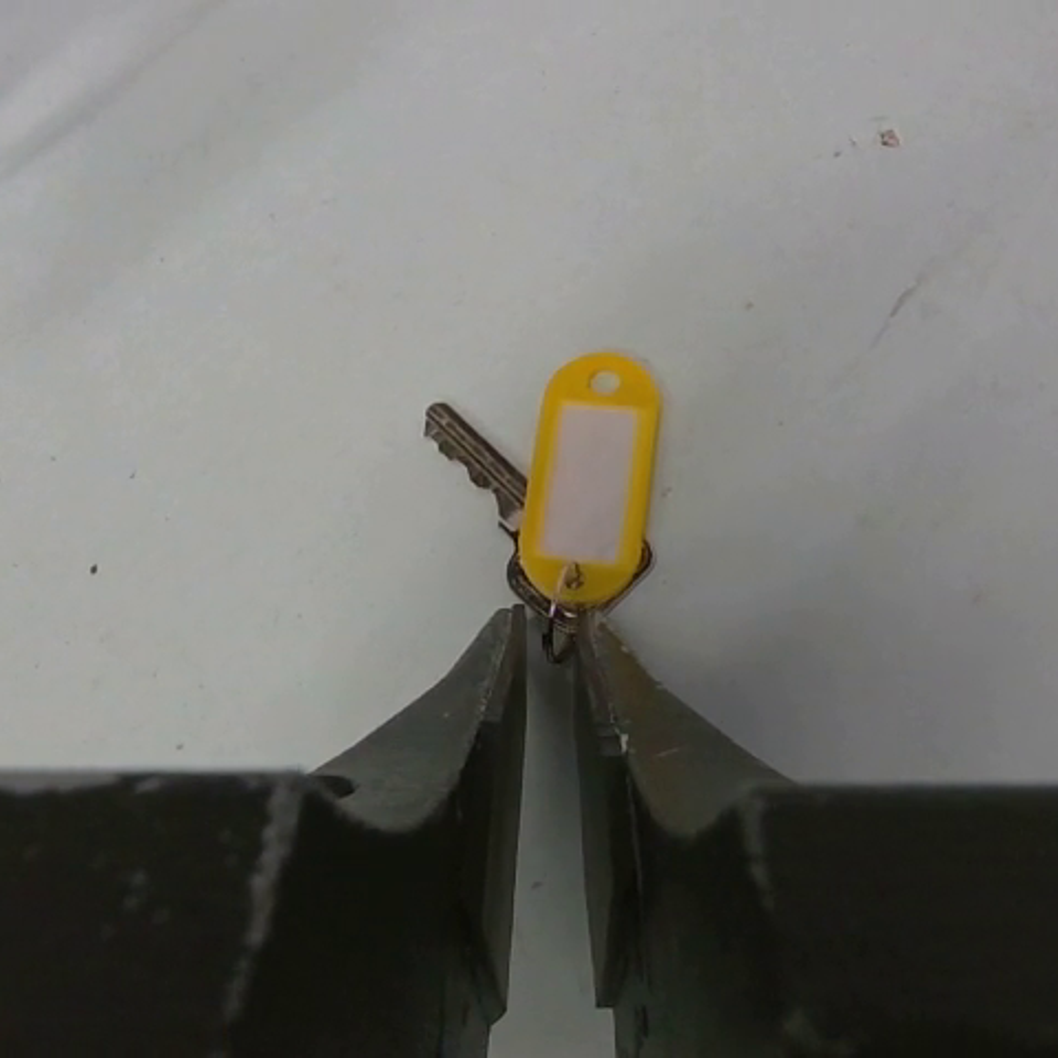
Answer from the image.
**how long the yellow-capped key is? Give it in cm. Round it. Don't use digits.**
Five centimetres.

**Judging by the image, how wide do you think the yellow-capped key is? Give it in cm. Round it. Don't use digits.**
Two centimetres.

